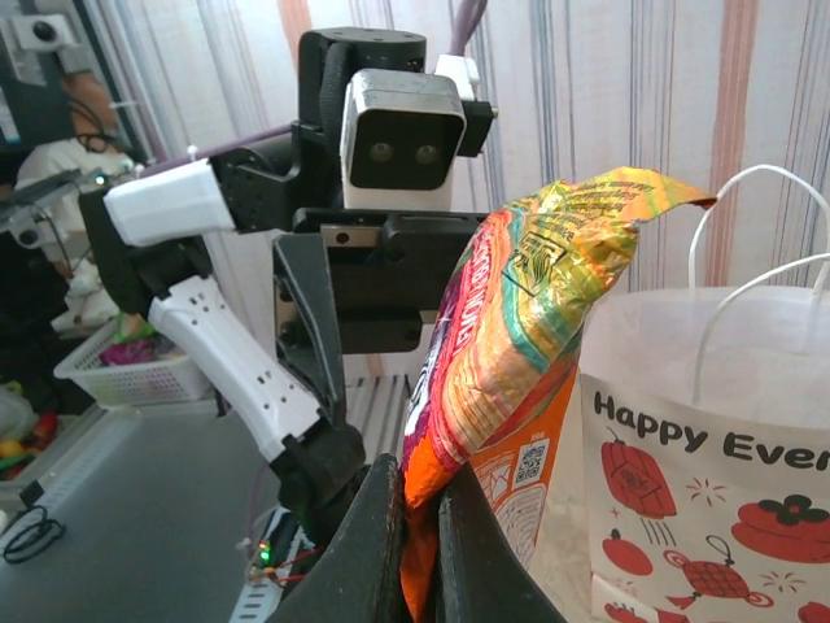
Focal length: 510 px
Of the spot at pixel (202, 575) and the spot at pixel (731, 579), the spot at pixel (202, 575) is lower.
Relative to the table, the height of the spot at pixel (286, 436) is 0.16m.
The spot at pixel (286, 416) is 0.17m above the table.
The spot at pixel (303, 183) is 0.40m above the table.
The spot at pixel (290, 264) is 0.39m above the table.
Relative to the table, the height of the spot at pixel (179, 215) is 0.38m.
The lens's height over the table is 0.46m.
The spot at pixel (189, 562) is 0.00m above the table.
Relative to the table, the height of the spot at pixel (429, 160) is 0.42m.
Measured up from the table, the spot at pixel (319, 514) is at 0.07m.
